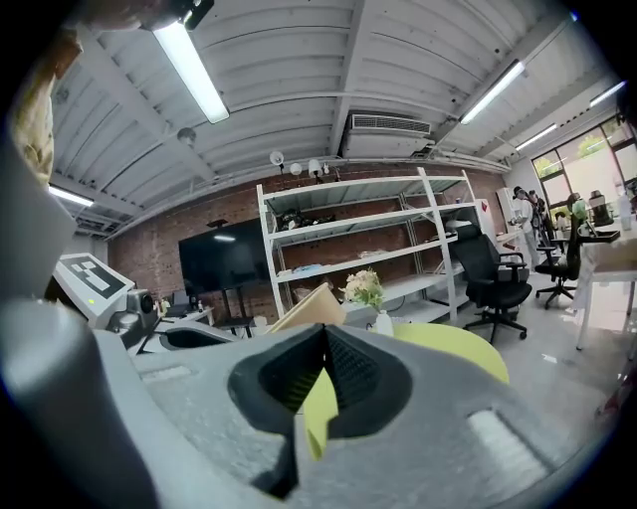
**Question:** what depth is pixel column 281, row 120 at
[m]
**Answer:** About 1.57 metres.

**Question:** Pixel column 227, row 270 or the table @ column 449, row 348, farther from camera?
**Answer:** Pixel column 227, row 270.

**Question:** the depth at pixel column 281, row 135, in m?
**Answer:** About 1.82 metres.

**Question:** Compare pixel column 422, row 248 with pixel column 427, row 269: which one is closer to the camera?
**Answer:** Pixel column 422, row 248.

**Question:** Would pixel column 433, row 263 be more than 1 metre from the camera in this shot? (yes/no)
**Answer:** Yes.

